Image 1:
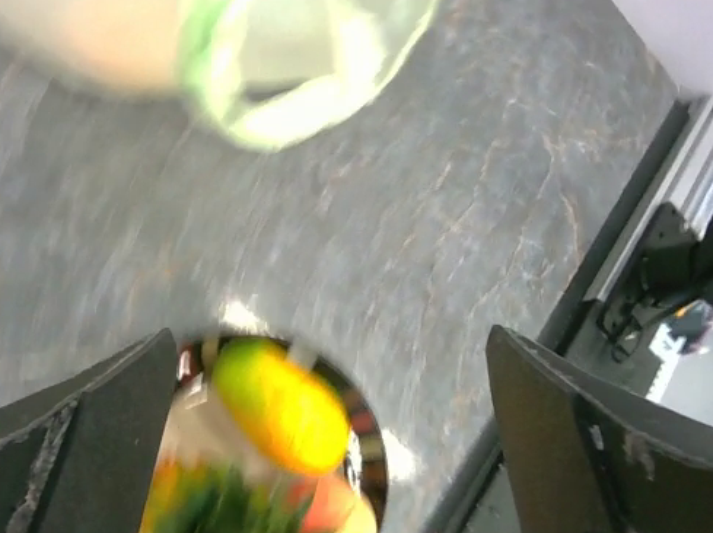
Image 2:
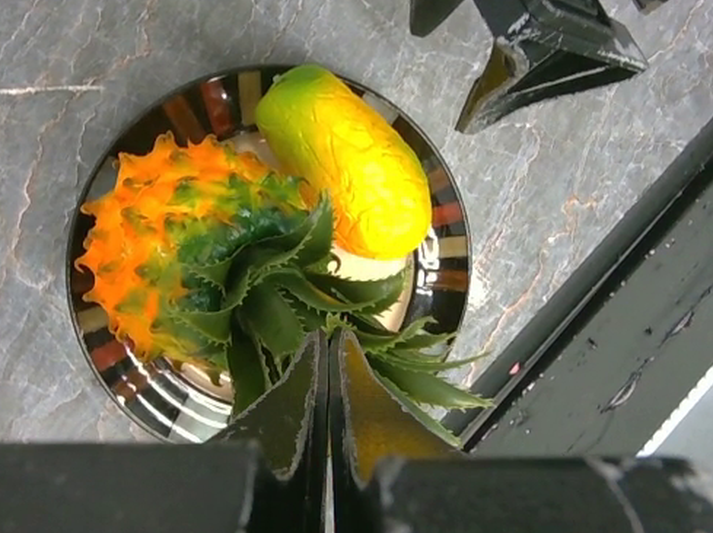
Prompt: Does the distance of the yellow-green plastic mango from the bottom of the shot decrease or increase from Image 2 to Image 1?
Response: Decrease.

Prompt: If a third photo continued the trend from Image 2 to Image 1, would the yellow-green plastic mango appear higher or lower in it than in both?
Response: Lower.

